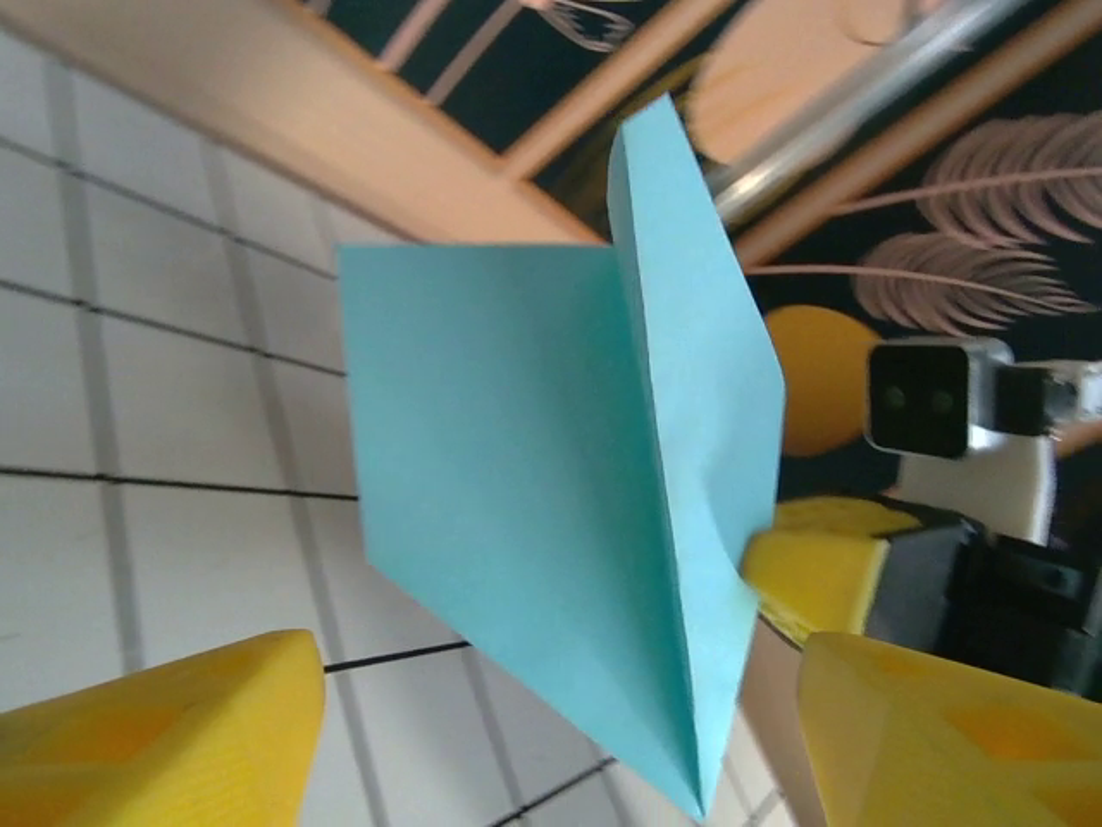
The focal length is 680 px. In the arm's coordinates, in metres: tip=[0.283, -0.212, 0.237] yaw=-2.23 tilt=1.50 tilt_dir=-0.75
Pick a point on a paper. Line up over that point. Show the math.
Paper: at (569, 409)
Spot straight below the gripper: below the picture
Gap right in the picture ≈ 0.025 m
Gap up in the picture ≈ 0.112 m
Picture right, in the arm's axes = (cos(yaw), sin(yaw)) = (cos(-2.23), sin(-2.23)) = (-0.612, -0.790)
Picture up, in the arm's axes = (-sin(yaw), cos(yaw)) = (0.790, -0.612)
Move = gap right × picture right + gap up × picture up = 0.025 × (-0.612, -0.790) + 0.112 × (0.790, -0.612) = (0.073, -0.088) m
New position = tip + move = (0.283, -0.212) + (0.073, -0.088) = (0.356, -0.300) m
Distance to move = √(0.073² + (-0.088)²) = 0.114 m
Lined up already (within 0.02 m)? 0.114 ≥ 0.02, so no
